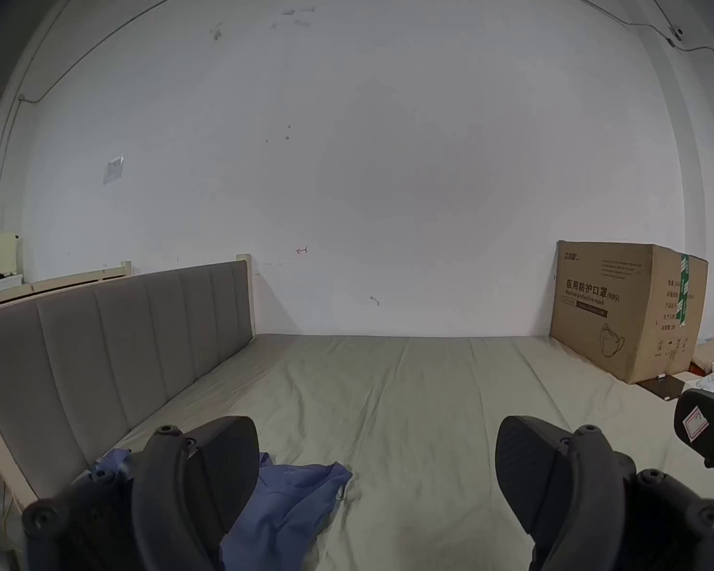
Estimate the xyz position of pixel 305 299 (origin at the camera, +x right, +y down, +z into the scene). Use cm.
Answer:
(-24.0, 6.2, 124.9)

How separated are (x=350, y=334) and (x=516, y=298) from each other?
826 mm

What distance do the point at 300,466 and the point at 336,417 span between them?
190mm

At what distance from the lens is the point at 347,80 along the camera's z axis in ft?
3.585

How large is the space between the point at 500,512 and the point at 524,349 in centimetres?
85.5

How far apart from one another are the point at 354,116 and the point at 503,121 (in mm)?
720

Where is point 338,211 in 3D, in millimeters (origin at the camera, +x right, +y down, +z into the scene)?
(-85, -329, 1186)

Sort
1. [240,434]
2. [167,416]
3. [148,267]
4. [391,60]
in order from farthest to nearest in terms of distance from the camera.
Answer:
[148,267]
[391,60]
[167,416]
[240,434]

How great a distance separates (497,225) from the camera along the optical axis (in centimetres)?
113.0

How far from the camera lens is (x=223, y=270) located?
975 millimetres

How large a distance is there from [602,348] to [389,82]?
4.949ft

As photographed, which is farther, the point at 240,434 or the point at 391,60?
the point at 391,60

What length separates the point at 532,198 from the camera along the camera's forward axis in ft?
3.572

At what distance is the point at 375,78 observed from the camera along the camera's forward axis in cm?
107.9

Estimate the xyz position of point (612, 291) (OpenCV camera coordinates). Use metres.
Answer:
(0.976, 0.007, 0.729)

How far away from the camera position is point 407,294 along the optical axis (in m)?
1.208

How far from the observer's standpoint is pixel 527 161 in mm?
1062

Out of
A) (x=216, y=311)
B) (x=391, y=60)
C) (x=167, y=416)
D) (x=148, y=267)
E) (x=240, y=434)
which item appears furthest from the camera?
(x=148, y=267)

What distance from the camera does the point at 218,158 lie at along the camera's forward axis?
119.4 cm

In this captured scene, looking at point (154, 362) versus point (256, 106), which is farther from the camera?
point (256, 106)

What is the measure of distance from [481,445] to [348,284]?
88.5 centimetres

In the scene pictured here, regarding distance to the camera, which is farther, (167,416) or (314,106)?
(314,106)

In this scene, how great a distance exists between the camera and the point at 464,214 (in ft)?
3.732
